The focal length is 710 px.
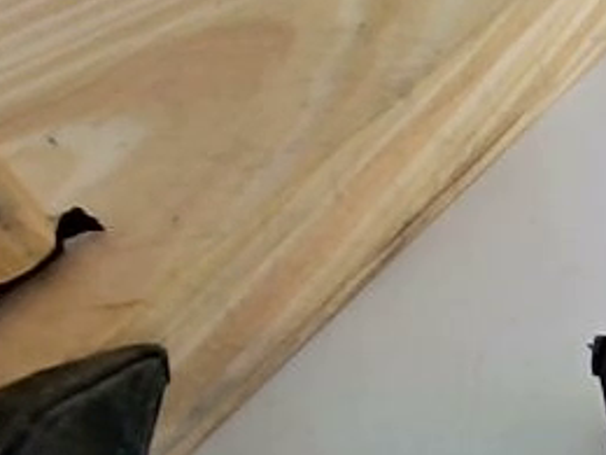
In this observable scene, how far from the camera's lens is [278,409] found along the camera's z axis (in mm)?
122

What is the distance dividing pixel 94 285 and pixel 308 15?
0.091 meters

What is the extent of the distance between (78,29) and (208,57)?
0.175 feet

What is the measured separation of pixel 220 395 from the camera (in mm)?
120

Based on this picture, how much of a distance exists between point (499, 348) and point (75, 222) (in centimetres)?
7.6

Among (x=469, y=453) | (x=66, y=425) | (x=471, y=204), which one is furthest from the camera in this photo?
(x=471, y=204)

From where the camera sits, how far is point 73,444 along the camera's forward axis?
7.7cm

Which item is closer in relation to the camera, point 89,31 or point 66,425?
point 66,425

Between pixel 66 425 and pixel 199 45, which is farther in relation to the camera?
pixel 199 45

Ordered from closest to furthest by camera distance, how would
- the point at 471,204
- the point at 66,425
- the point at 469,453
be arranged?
the point at 66,425 → the point at 469,453 → the point at 471,204

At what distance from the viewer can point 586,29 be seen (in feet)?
0.567

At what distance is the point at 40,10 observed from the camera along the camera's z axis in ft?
0.741

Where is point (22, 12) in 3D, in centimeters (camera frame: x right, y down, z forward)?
(-8.1, -6.2, 22.9)

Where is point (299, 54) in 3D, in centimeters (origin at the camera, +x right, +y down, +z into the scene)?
(0.0, -3.7, 16.0)

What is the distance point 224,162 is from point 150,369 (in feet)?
0.169

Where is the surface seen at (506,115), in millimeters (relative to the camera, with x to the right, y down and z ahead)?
(46, -25, 158)

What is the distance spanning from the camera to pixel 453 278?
0.134 m

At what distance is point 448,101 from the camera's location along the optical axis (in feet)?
0.451

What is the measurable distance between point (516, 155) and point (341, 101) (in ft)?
0.153

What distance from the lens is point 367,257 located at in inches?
5.27

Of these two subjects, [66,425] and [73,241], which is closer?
[66,425]

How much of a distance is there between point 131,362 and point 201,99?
0.080 meters

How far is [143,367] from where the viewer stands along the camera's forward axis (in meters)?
0.091
